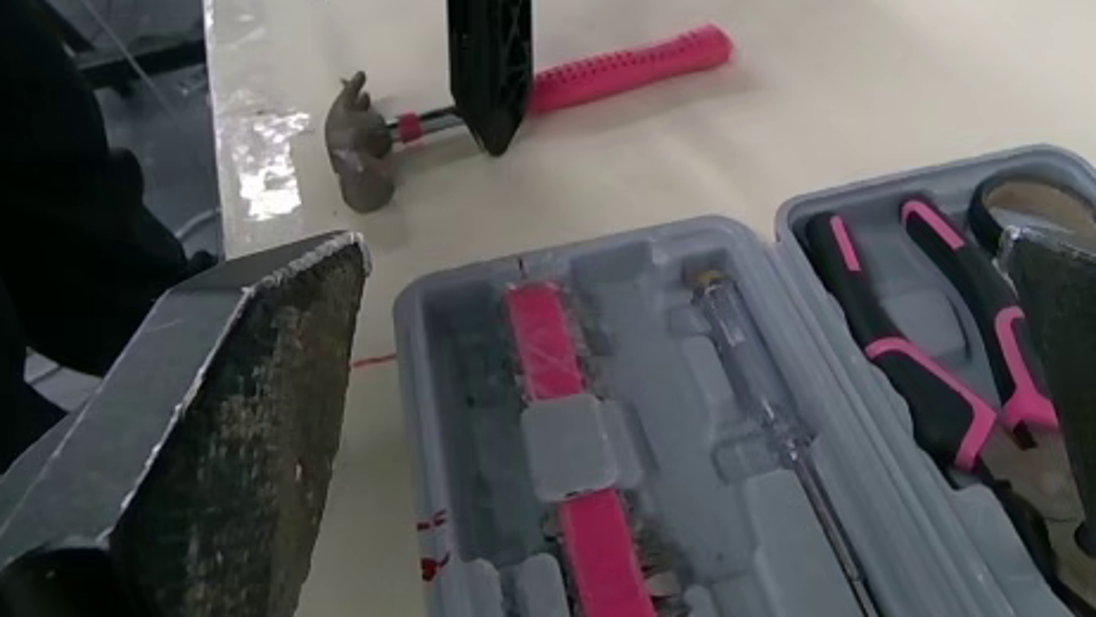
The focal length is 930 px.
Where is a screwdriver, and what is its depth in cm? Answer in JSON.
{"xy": [746, 359], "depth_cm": 28.2}
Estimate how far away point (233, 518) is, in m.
0.066
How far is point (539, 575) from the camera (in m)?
0.230
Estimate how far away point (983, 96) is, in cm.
40.1
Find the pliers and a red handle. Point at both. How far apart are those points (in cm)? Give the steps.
Pliers: pixel (1014, 447), depth ≈ 24.8 cm
Red handle: pixel (603, 74), depth ≈ 39.8 cm
Gap across the image ≈ 16.2 cm
Depth gap = 39.8 − 24.8 = 15.0 cm
Distance = √(gap across the image² + depth gap²) = √(16.2² + 15.0²) = 22.1 cm
